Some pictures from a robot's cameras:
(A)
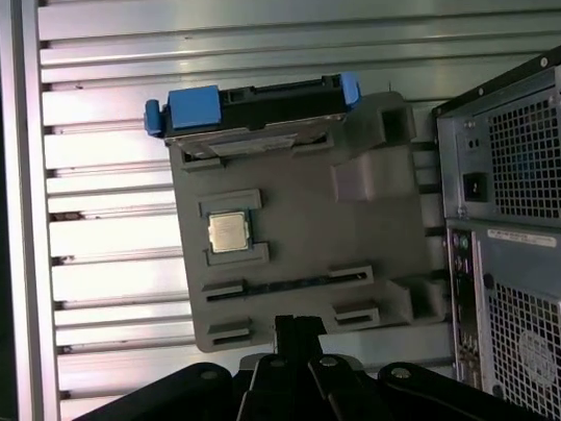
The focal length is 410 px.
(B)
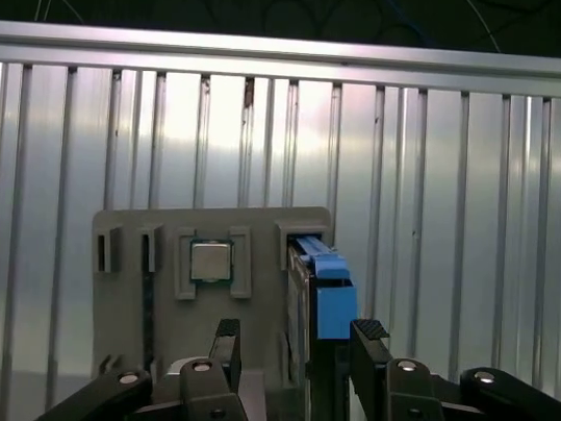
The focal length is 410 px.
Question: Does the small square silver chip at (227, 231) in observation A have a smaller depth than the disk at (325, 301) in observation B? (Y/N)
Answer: N

